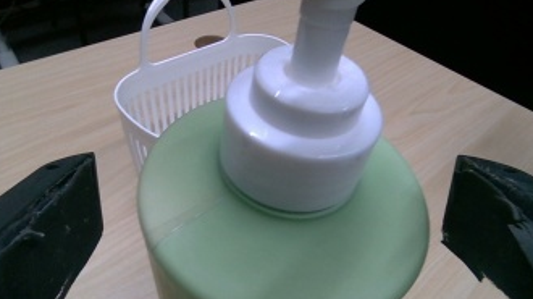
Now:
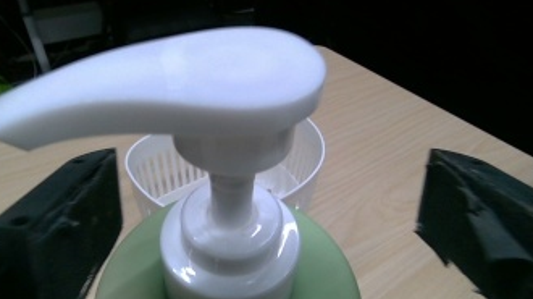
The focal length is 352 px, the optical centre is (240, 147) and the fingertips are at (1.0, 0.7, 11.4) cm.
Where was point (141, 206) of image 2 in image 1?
[134, 145]
